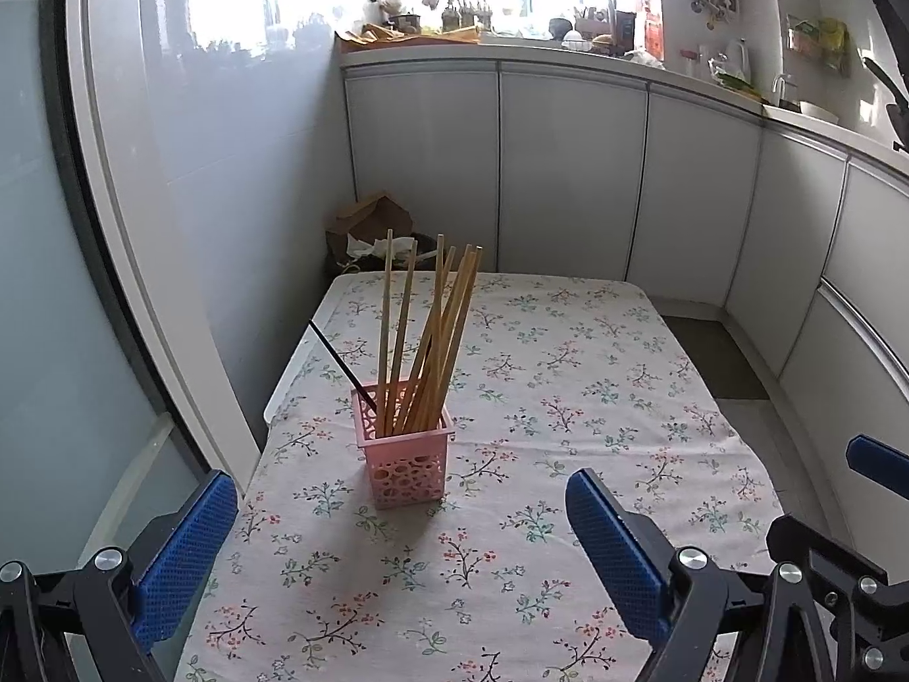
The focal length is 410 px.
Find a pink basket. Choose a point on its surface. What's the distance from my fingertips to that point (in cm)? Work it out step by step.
Where the fingertips would meet: at (403, 470), depth ≈ 13.1 cm
Pink basket: at (409, 465), depth ≈ 34.1 cm
Ahead = object depth - fingertip depth = 34.1 - 13.1 = 21.0 cm
Right of the fingertips ≈ 0.5 cm
Down from the fingertips ≈ 5.1 cm
Distance = √(ahead² + right² + down²) = √(21.0² + 0.5² + 5.1²) = 21.6 cm
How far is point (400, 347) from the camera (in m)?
0.360
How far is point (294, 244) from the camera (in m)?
0.762
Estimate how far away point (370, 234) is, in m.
0.945
